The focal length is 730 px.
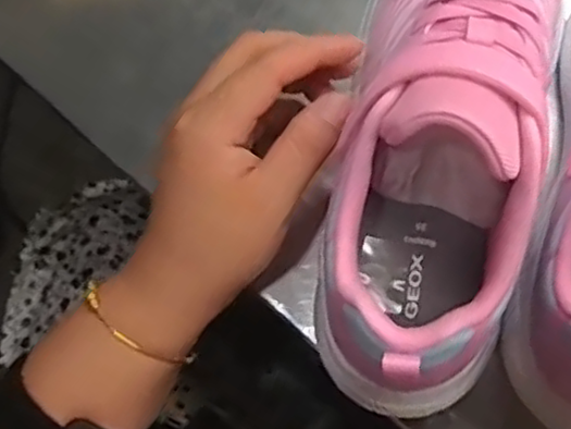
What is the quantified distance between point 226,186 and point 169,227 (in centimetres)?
2.6

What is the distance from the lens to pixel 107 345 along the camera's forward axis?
1.007 ft

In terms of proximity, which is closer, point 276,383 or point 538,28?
point 538,28

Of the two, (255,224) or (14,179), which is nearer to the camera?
(255,224)

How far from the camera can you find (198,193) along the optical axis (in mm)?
290

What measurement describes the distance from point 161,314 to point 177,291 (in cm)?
1.1

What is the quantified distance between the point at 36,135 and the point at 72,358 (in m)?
0.930

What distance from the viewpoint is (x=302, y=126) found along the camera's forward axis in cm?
28.9

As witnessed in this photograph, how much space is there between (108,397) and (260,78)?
0.136 meters

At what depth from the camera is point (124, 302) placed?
30.4cm

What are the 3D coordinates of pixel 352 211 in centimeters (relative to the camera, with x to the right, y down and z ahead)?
(2.5, -0.1, 27.2)

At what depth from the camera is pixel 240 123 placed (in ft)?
0.949

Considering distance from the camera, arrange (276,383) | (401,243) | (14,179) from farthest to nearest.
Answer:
(14,179) → (276,383) → (401,243)

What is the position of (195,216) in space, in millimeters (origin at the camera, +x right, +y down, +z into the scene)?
(-32, 0, 291)

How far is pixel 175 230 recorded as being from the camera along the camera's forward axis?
11.51 inches

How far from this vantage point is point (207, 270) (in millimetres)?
296

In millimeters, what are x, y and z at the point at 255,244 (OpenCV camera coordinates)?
(-11, 11, 296)

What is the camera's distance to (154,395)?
12.66 inches

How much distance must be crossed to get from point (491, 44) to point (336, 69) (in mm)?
71

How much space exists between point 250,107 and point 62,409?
132 mm

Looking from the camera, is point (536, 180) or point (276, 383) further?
point (276, 383)

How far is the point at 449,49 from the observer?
0.262m

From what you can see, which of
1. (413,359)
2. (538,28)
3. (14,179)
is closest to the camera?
(413,359)
